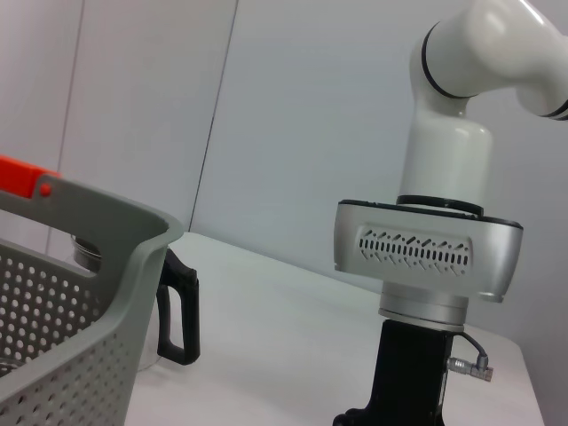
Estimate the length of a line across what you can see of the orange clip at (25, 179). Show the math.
Physical span ≈ 2.4 cm
Endpoints: (20, 196), (30, 164)
Span in pixels = √((30 - 20)² + (196 - 164)²) = 34 px
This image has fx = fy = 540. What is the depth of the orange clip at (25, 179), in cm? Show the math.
Depth = focal length · physical span / span in pixels = 540 · 2.4 / 34 = 38.1 cm
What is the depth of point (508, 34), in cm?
37.0
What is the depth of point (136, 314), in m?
0.308
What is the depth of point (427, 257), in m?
0.360
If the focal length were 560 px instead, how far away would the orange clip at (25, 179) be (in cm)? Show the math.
Depth = focal length · physical span / span in pixels = 560 · 2.4 / 34 = 39.5 cm
